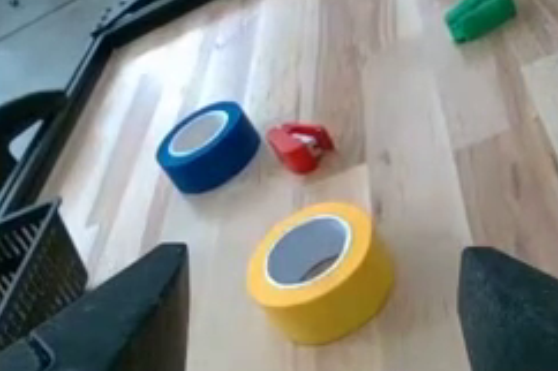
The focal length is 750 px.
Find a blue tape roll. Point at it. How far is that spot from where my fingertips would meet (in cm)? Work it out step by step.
Where the fingertips would meet: pixel (340, 294), depth ≈ 11.0 cm
Blue tape roll: pixel (210, 144), depth ≈ 44.7 cm
Ahead = object depth − fingertip depth = 44.7 − 11.0 = 33.7 cm
Right of the fingertips ≈ -4.6 cm
Down from the fingertips ≈ -3.1 cm
Straight-line distance = √(ahead² + right² + down²) = √(33.7² + (-4.6)² + (-3.1)²) = 34.2 cm
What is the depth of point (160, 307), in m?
0.083
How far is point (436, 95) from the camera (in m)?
0.412
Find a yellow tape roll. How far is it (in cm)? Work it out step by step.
Pixel: (319, 261)
Edge pixels: (264, 307), (377, 240)
Apparent size = √((377 − 264)² + (307 − 240)²) = 131 px
True size ≈ 5.4 cm
Distance from the camera = focal length × true size / apparent size = 750 × 5.4 / 131 = 30.9 cm
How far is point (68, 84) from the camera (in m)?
0.703
